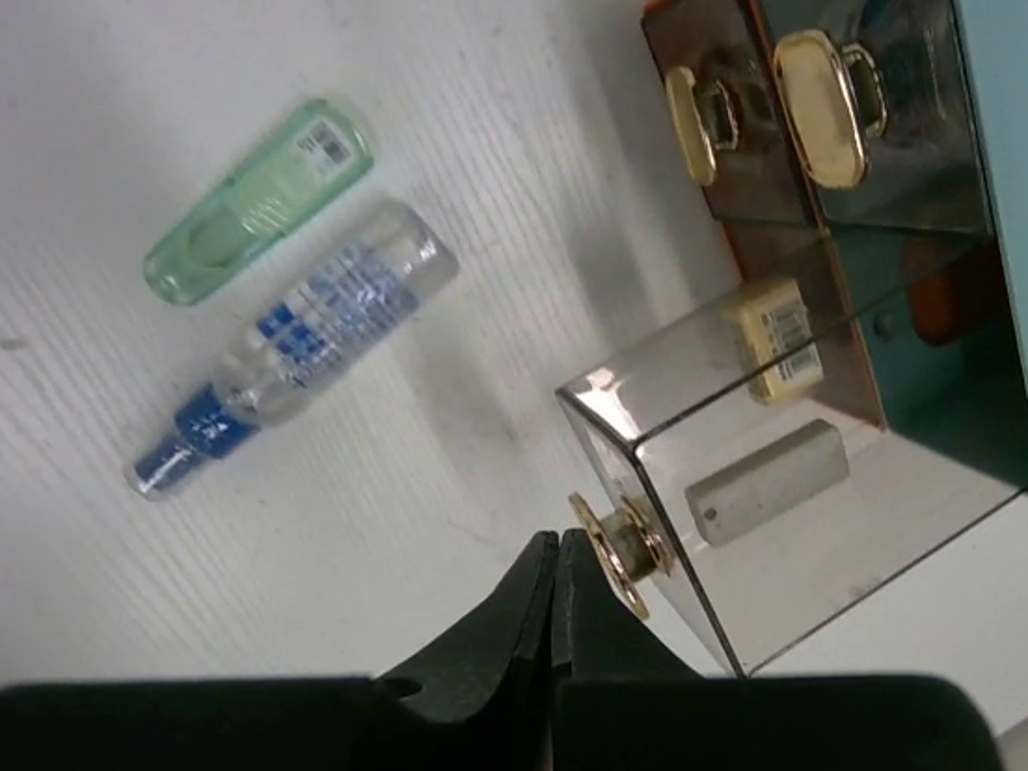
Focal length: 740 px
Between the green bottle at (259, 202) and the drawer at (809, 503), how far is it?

Around 8.2 inches

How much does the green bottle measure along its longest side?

Around 3.5 inches

